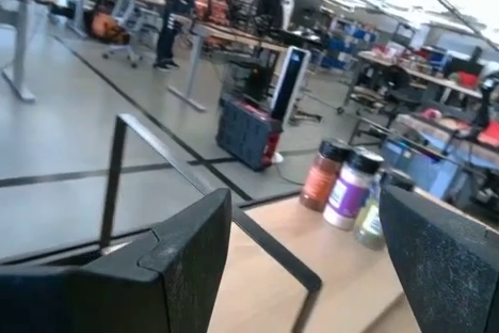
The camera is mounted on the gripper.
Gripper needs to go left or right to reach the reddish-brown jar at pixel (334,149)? right
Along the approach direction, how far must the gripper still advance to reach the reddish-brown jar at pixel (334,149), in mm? 352 mm
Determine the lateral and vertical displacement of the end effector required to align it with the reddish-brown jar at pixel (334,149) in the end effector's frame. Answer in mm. 77 mm right, 116 mm down
